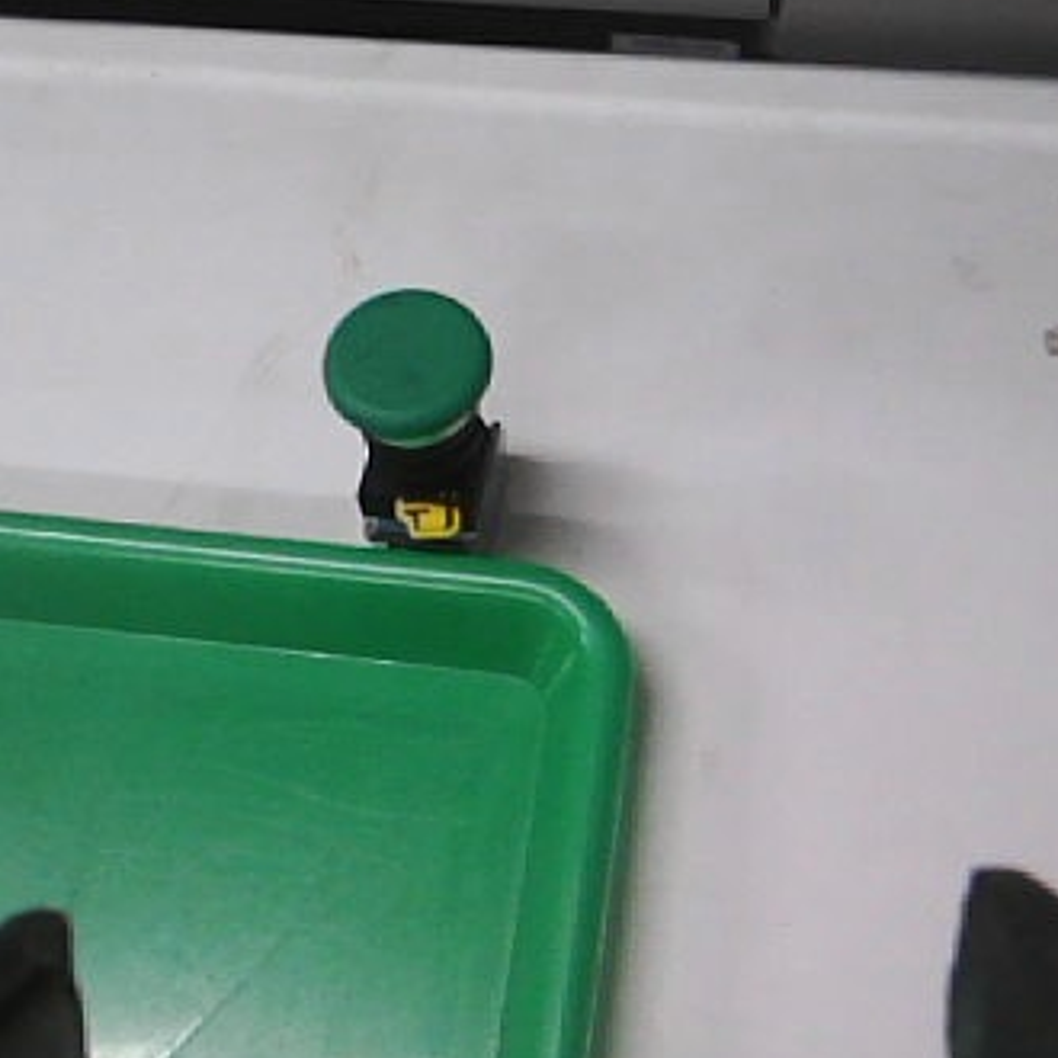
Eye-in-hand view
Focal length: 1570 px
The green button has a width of 37 mm.
